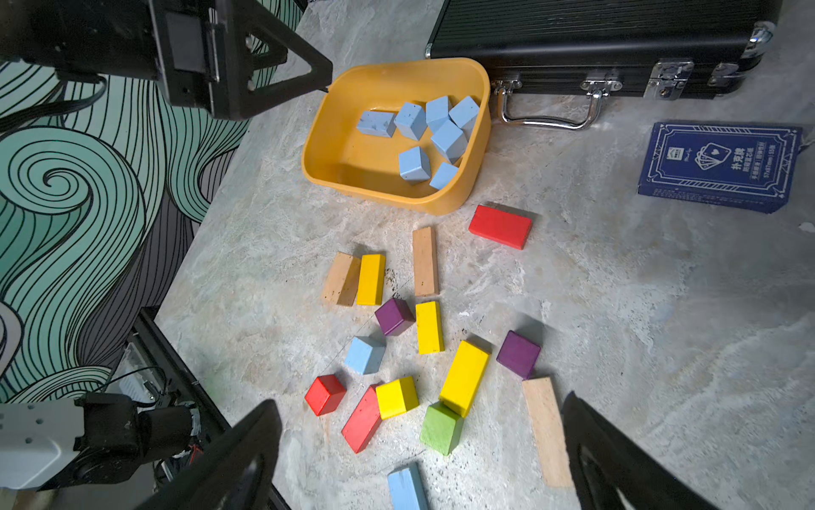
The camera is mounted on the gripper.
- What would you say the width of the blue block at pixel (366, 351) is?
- 1.5 in or so.
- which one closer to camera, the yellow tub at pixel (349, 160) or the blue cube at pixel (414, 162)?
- It looks like the blue cube is nearer.
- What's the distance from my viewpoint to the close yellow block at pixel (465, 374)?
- Depth: 11.1 in.
